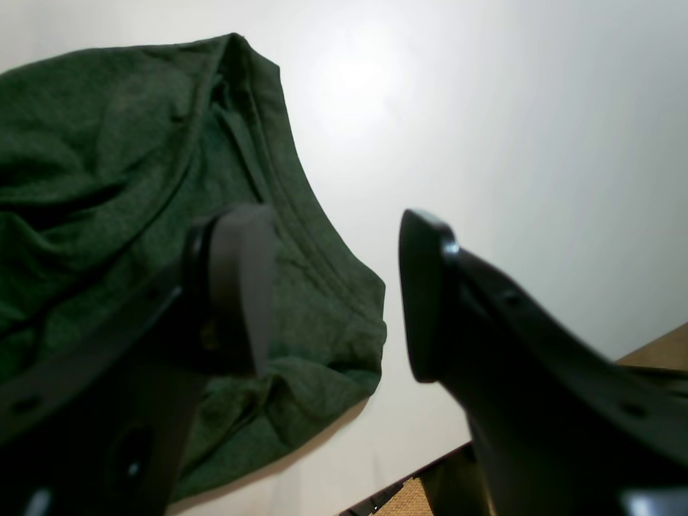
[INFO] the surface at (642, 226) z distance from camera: 33 cm.
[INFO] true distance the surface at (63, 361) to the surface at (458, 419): 23 cm.
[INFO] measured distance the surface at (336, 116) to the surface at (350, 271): 10 cm.
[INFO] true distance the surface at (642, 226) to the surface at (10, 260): 42 cm.
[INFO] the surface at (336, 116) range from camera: 26 cm.
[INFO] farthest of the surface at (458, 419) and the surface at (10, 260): The surface at (458, 419).
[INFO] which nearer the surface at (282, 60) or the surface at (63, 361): The surface at (63, 361).
